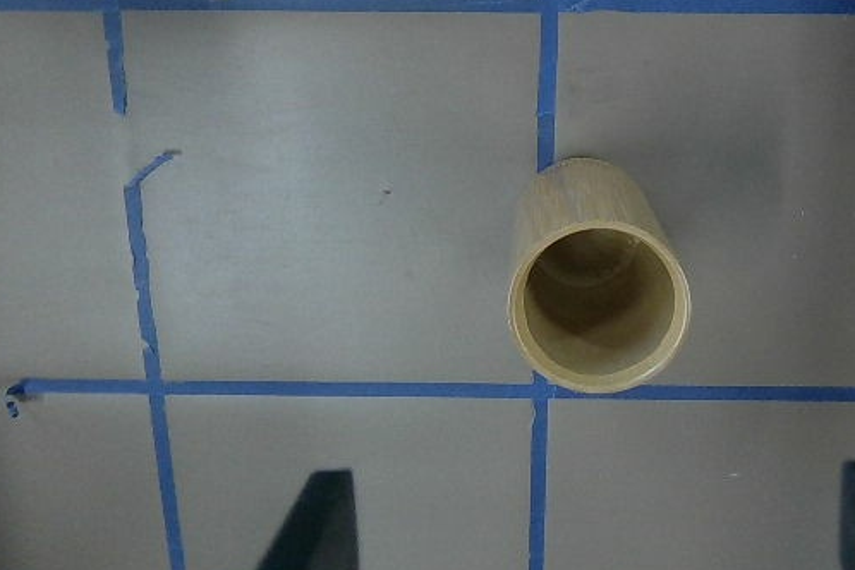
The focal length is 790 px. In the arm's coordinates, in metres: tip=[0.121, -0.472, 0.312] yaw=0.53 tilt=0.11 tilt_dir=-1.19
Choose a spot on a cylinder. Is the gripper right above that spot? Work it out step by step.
Cylinder: pixel (596, 296)
Where the gripper would land: (569, 240)
Gap right in the image ~ 0.017 m
Gap up in the image ~ -0.060 m
Image right, in the arm's axes = (cos(yaw), sin(yaw)) = (cos(0.53), sin(0.53)) = (0.863, 0.506)
Image up, in the arm's axes = (-sin(yaw), cos(yaw)) = (-0.506, 0.863)
Move = gap right * image right + gap up * image up = 0.017 * (0.863, 0.506) + (-0.060) * (-0.506, 0.863) = (0.045, -0.043) m
Goal = tip + move = (0.121, -0.472) + (0.045, -0.043) = (0.166, -0.515) m
Distance to move = sqrt(0.045**2 + (-0.043)**2) = 0.062 m
Lined up (within 0.02 m)? 0.062 >= 0.02, so no
